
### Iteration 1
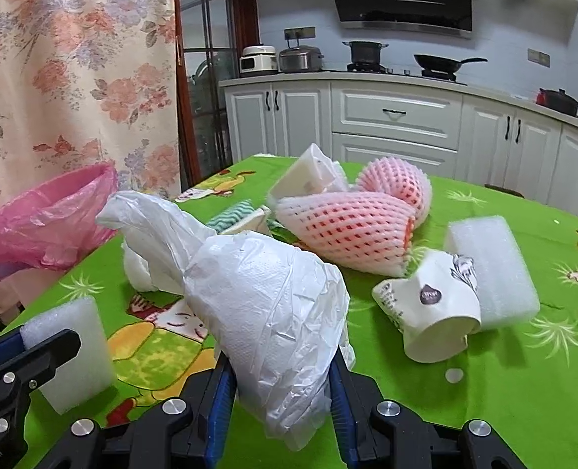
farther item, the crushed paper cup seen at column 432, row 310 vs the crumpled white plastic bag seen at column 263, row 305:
crushed paper cup
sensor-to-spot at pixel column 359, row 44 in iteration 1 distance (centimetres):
162
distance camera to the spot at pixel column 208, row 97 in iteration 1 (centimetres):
213

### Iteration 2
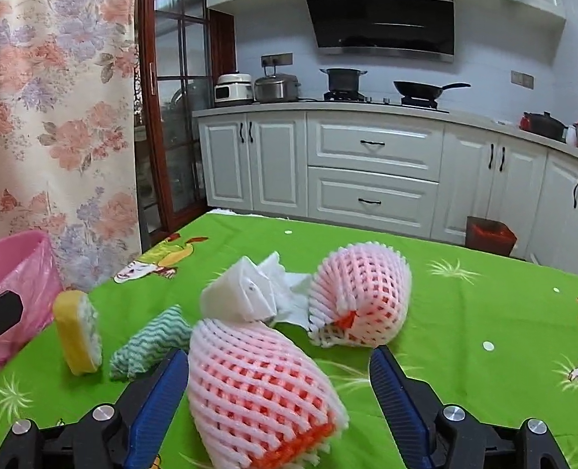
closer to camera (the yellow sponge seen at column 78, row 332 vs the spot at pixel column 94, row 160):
yellow sponge seen at column 78, row 332

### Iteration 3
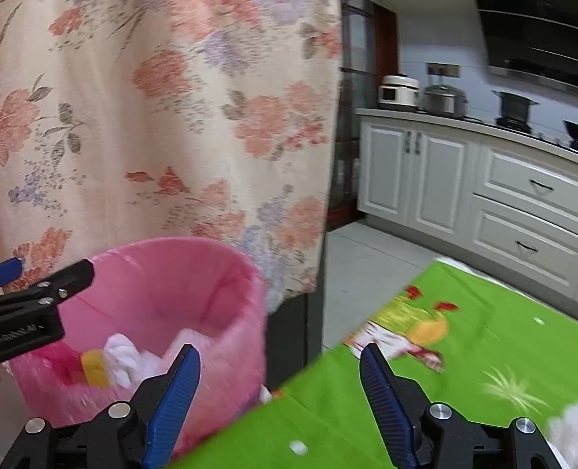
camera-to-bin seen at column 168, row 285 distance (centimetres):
36
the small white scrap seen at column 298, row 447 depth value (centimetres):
18
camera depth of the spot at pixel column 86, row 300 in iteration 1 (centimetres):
14
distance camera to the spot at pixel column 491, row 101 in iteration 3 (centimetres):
154
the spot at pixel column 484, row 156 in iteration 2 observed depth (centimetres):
130
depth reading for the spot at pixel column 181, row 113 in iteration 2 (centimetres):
203
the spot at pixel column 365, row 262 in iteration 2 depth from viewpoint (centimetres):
24
